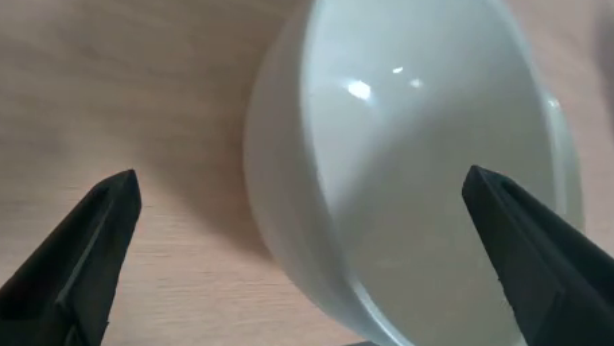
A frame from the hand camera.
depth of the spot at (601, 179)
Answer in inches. About 15.5 in
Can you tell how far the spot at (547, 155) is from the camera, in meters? About 0.189 m
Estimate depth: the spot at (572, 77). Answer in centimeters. About 38.3 cm
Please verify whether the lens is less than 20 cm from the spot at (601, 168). No
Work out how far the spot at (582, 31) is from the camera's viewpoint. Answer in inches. About 17.0 in
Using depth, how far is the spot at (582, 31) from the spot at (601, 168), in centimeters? About 13.1 cm
